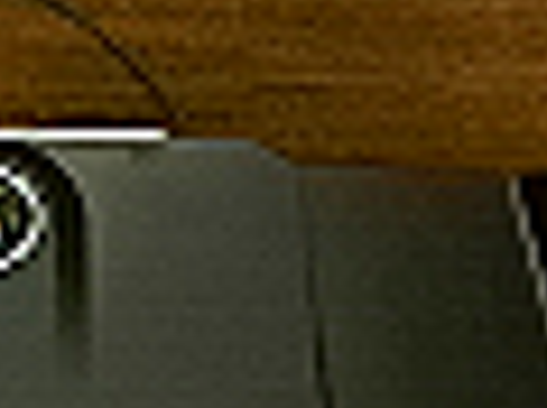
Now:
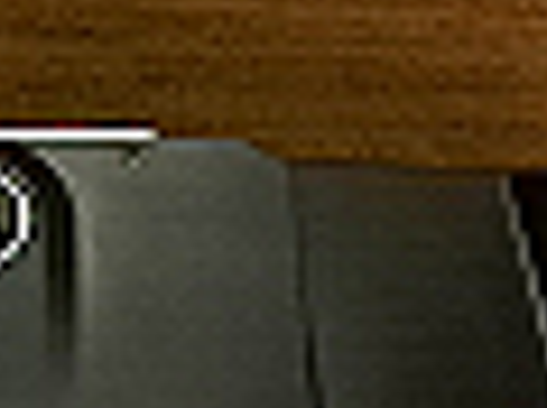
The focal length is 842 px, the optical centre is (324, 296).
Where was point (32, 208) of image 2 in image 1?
[42, 208]
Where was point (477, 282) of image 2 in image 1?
[485, 282]
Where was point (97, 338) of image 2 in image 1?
[107, 338]
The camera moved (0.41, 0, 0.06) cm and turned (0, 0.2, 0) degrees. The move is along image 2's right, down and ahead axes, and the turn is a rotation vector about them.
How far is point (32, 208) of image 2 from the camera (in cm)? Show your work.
Same point in image 1: (42, 208)
Lens distortion: small
Without the rotation = (42, 208) rotated by (0, -0.2, 0) degrees = (39, 208)
Shift in x = 39 - 32 = 7 px, too small to triangulate
Depth ≈ 44.1 cm
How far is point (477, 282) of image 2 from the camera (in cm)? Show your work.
Same point in image 1: (485, 282)
Lens distortion: small
Without the rotation = (485, 282) rotated by (0, -0.2, 0) degrees = (482, 282)
Shift in x = 482 - 477 = 5 px, too small to triangulate
Depth ≈ 57.4 cm
